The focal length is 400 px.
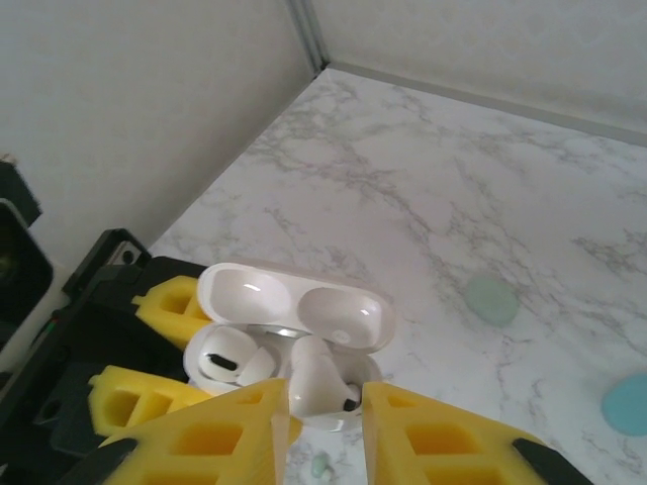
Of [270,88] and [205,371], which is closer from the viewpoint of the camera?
[205,371]

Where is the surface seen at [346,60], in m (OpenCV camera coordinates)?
(0.047, -0.383, 0.820)

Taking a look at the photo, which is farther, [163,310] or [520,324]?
[520,324]

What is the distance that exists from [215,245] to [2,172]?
0.534 m

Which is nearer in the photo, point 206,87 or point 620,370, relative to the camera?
point 620,370

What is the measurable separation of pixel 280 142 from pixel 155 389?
65.4cm

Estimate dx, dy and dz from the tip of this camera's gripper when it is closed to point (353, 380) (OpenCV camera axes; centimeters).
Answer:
(0.8, 0.3, 2.2)

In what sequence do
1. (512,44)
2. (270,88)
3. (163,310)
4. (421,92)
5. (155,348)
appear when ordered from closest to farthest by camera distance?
1. (163,310)
2. (155,348)
3. (512,44)
4. (421,92)
5. (270,88)

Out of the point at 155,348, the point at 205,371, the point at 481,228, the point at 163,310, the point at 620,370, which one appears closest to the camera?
the point at 205,371

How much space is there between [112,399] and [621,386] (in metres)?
0.442

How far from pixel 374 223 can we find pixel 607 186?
0.295 m

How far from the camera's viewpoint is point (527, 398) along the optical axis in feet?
1.314

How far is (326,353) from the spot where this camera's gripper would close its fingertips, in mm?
20

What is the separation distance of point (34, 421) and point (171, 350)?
0.048 metres

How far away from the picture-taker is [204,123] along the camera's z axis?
0.738 metres

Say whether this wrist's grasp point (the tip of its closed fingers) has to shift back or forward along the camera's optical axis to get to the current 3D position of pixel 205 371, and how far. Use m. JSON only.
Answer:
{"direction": "forward", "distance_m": 0.021}

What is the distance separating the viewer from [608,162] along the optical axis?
51.0 cm

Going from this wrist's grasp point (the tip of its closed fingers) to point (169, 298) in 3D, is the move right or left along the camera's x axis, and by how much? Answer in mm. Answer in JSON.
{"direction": "left", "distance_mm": 56}

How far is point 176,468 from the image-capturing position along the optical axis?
0.057m

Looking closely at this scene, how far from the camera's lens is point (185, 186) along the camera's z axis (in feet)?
2.518

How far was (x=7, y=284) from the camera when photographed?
0.113 m

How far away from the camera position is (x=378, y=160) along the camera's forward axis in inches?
24.99

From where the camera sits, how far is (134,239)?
17.8cm

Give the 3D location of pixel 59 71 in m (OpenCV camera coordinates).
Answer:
(-0.357, -0.235, 0.533)

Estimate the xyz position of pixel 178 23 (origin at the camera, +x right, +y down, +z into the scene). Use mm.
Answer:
(-229, -350, 623)

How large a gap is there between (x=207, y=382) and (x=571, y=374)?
411mm

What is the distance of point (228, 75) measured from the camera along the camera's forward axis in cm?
73.2
